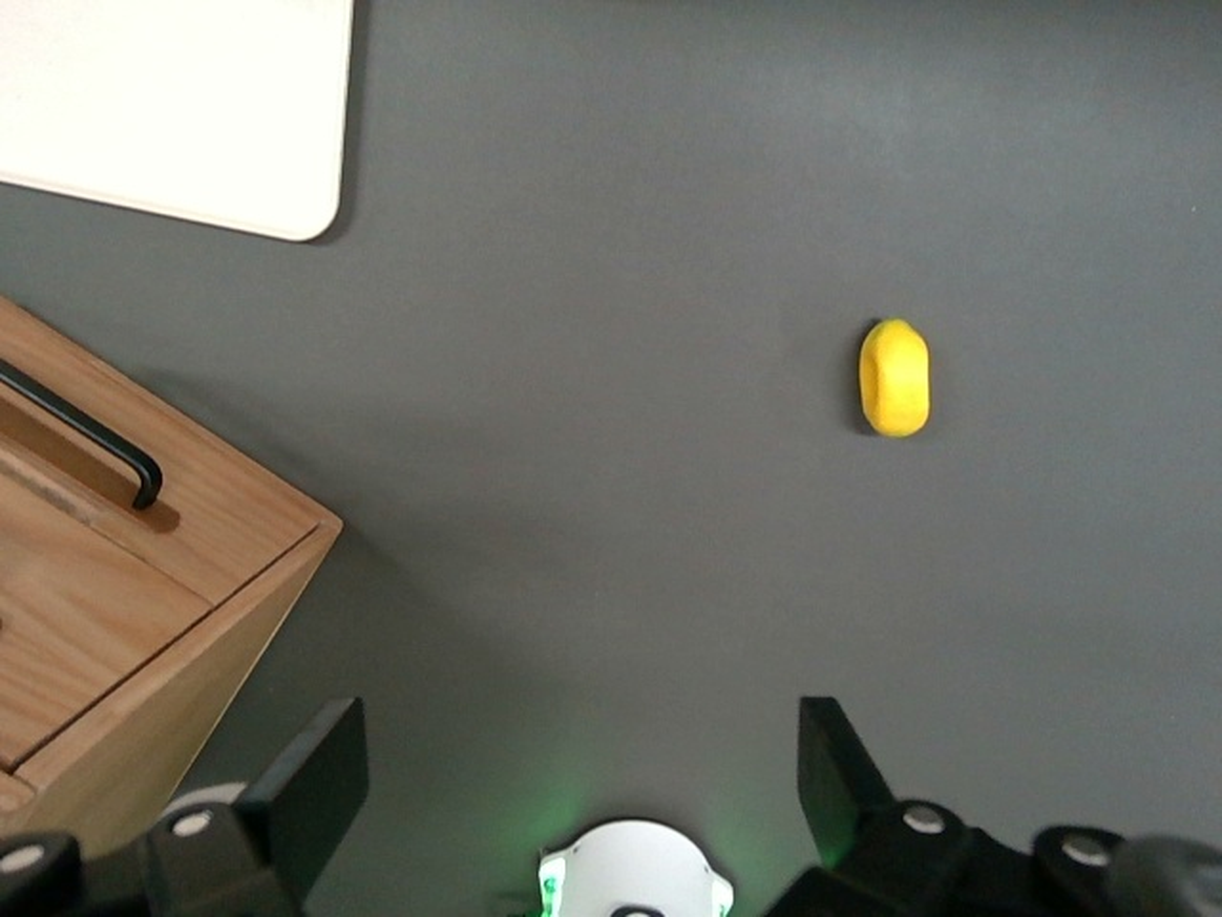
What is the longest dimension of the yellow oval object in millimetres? approx. 82 millimeters
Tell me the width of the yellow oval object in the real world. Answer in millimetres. approx. 47 millimeters
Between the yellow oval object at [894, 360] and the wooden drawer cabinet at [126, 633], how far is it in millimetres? approx. 498 millimeters
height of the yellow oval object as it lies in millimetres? approx. 52 millimeters
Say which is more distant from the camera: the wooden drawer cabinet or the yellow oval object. the yellow oval object
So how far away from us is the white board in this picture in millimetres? approx. 520 millimeters
